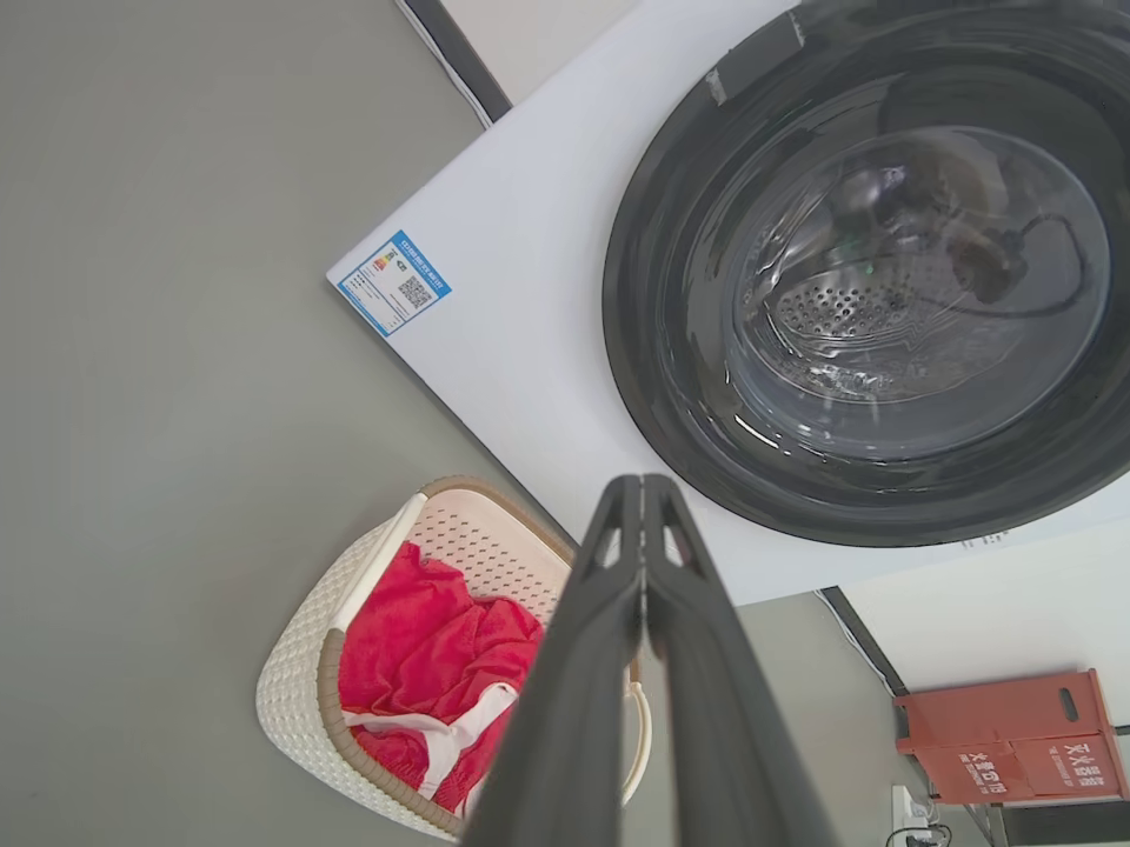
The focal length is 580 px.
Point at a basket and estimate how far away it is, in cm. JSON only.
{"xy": [304, 694], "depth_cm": 35.5}
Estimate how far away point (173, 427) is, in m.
0.45
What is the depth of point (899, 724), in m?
1.50
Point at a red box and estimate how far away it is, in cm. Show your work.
Location: (1011, 735)
Opposite edges: (900, 751), (1113, 734)
Apparent size = √((1113 - 900)² + (751 - 734)²) = 214 px
True size ≈ 47.7 cm
Depth = focal length × true size / apparent size = 580 × 47.7 / 214 = 129.3 cm
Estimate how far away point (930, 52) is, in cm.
35.1
